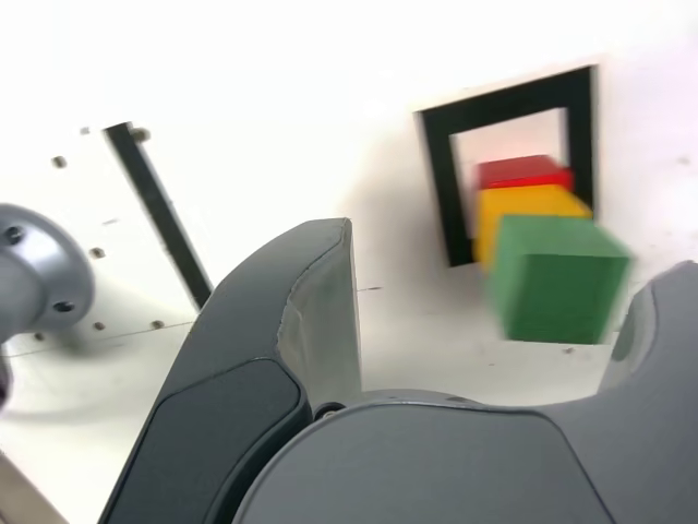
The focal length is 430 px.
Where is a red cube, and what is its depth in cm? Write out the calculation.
Position in the image: (525, 170)
Edges: (478, 172), (570, 173)
Apparent size = √((570 − 478)² + (173 − 172)²) = 92 px
Actual size ≈ 4.9 cm
Distance = focal length × actual size / apparent size = 430 × 4.9 / 92 = 22.9 cm
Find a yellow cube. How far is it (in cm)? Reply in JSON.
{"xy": [521, 207], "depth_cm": 19.9}
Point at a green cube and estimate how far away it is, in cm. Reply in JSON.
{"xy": [554, 277], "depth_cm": 16.1}
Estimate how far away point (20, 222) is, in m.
0.289
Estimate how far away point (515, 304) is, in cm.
16.9
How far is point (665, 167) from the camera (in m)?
0.251
